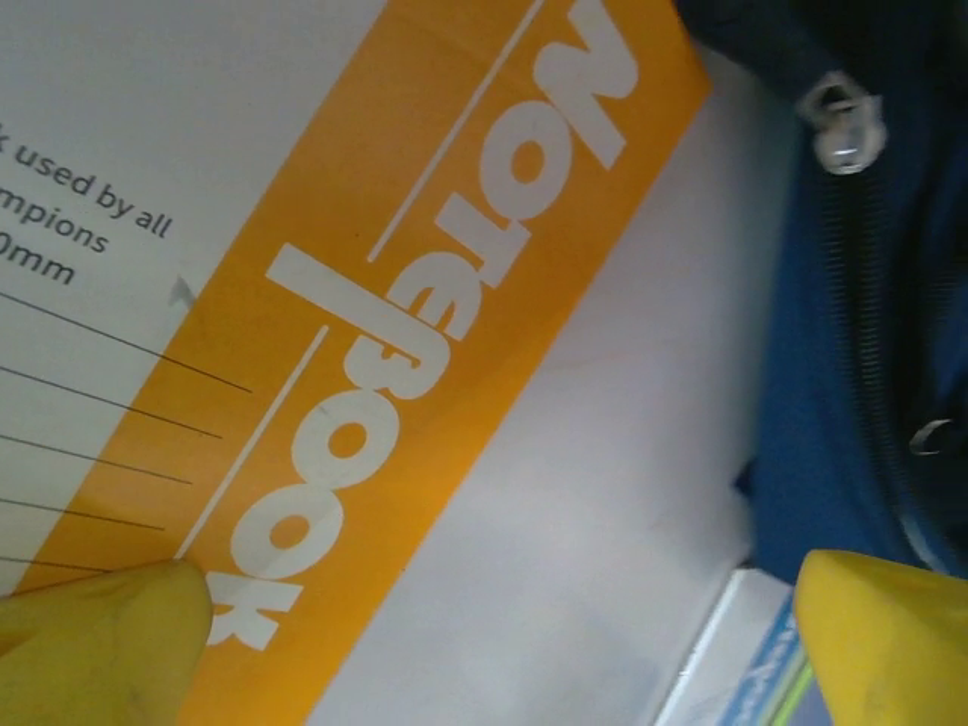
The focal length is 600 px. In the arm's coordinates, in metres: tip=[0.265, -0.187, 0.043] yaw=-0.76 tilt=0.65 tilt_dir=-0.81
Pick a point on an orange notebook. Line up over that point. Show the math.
Orange notebook: pixel (378, 333)
Where the gripper would land: (410, 497)
Error right in the image ≈ -0.003 m
Error up in the image ≈ 0.035 m
Image right, in the arm's axes = (cos(yaw), sin(yaw)) = (cos(-0.76), sin(-0.76)) = (0.725, -0.689)
Image up, in the arm's axes = (-sin(yaw), cos(yaw)) = (0.689, 0.725)
Move = error right × image right + error up × image up = -0.003 × (0.725, -0.689) + 0.035 × (0.689, 0.725) = (0.022, 0.027) m
Target = tip + move = (0.265, -0.187) + (0.022, 0.027) = (0.287, -0.160) m
Distance to move = √(0.022² + 0.027²) = 0.035 m
Lined up already (within 0.02 m)? 0.035 ≥ 0.02, so no
